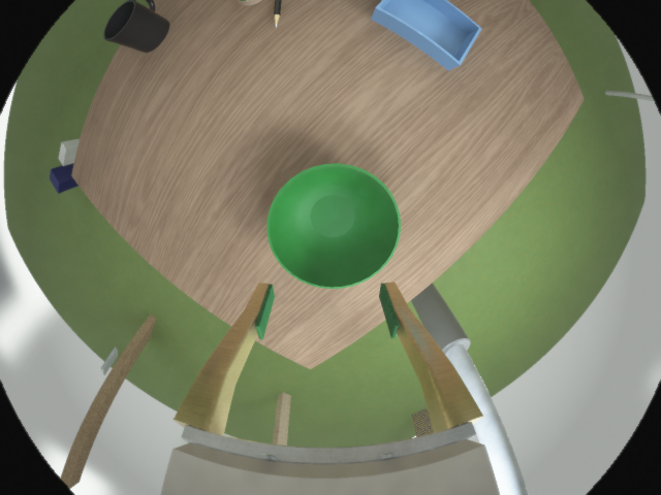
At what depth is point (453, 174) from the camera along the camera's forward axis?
0.920ft

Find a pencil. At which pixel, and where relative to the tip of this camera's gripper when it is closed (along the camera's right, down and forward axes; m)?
(277,10), offset (-0.068, -0.338, 0.037)

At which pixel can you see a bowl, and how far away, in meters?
[334,226], 0.308 meters

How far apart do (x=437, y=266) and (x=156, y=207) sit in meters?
0.49

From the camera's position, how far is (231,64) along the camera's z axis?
0.669 ft

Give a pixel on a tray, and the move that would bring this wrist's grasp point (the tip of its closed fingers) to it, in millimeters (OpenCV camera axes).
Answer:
(430, 28), offset (143, -336, 51)

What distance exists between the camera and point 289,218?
0.931 ft

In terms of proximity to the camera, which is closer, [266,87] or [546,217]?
[266,87]

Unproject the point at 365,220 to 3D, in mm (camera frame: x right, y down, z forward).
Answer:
(48, -38, 300)

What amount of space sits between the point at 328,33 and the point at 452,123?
0.21 m

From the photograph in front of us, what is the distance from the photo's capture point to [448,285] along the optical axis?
4.076 feet

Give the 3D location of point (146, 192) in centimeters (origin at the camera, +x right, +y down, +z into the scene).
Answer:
(-30.9, -9.3, 27.2)

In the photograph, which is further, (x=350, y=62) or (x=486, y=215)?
(x=486, y=215)

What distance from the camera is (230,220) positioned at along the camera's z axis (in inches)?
11.92

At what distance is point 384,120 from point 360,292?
0.27m

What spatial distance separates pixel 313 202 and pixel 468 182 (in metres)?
0.24

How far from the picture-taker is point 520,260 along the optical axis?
3.914 feet

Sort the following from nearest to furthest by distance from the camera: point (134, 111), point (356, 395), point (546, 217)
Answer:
point (134, 111) → point (546, 217) → point (356, 395)

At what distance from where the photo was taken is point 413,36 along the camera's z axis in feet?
0.58

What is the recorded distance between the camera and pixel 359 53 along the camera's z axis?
8.13 inches
